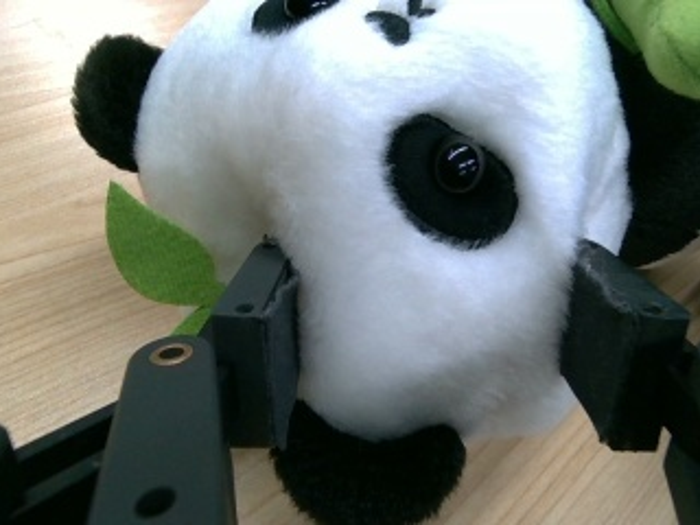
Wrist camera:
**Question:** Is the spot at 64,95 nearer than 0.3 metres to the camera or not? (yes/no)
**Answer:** Yes.

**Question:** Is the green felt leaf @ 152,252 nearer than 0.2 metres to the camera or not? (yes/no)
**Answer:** Yes.

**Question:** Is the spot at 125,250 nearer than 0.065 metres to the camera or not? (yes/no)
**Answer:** No.

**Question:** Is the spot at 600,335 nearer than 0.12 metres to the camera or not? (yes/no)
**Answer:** Yes.

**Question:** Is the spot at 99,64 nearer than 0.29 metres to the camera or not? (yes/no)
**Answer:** Yes.

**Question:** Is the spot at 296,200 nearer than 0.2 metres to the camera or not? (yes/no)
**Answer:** Yes.

